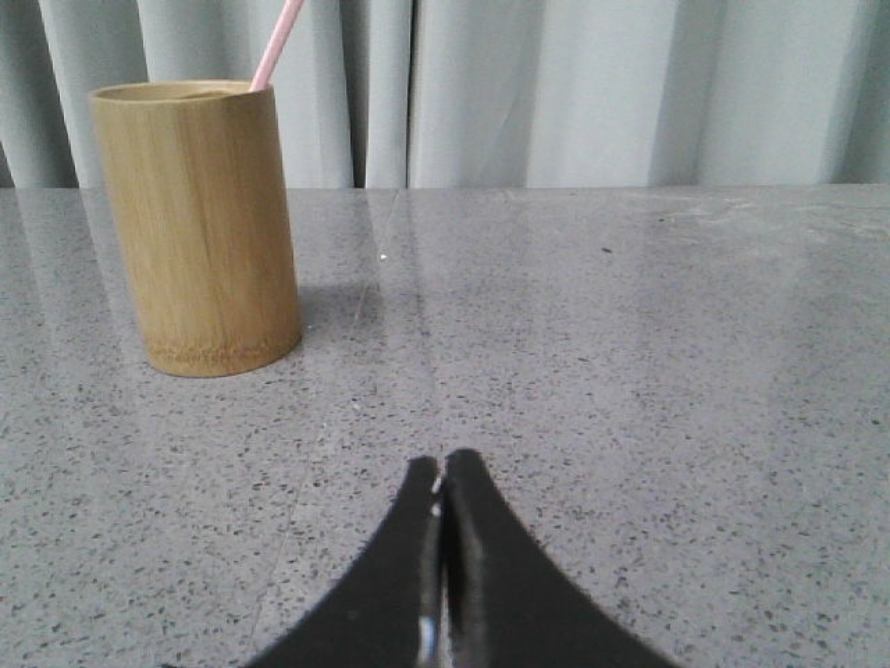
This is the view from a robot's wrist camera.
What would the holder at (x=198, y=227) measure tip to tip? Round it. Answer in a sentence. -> The longest measurement of the holder at (x=198, y=227) is around 15cm.
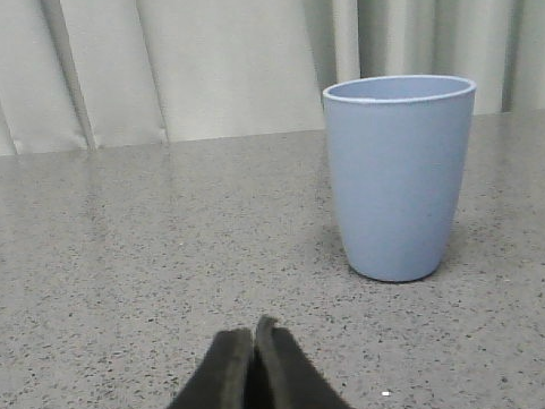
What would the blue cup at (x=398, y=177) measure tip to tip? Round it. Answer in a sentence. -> The longest measurement of the blue cup at (x=398, y=177) is around 12cm.
